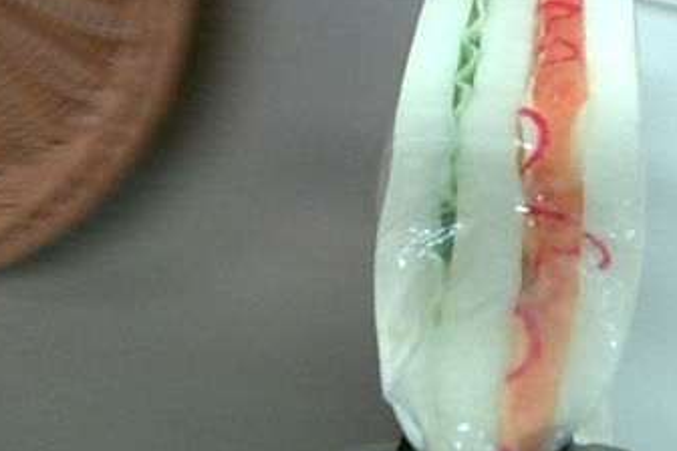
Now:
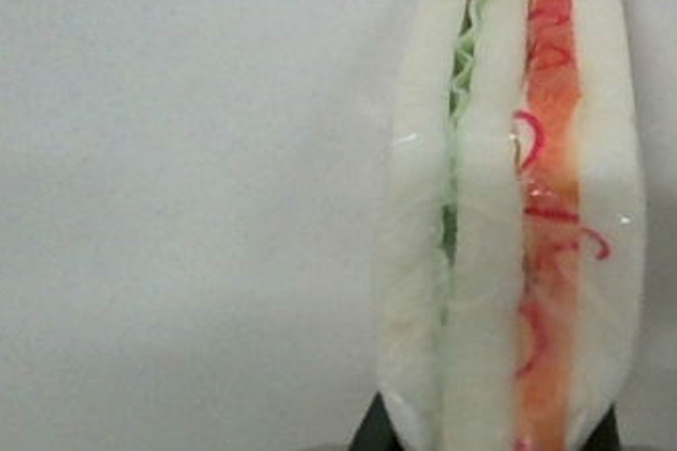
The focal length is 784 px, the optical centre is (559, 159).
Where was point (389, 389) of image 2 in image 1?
moved
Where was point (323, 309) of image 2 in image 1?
out of view
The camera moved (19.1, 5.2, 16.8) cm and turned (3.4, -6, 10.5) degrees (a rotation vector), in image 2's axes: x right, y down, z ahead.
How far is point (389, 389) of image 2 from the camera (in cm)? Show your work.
Match in image 1: it moved, so can't triangulate
Estimated depth ≈ 12.9 cm
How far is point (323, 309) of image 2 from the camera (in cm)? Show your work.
Match in image 1: out of view, so can't triangulate
Estimated depth ≈ 21.7 cm
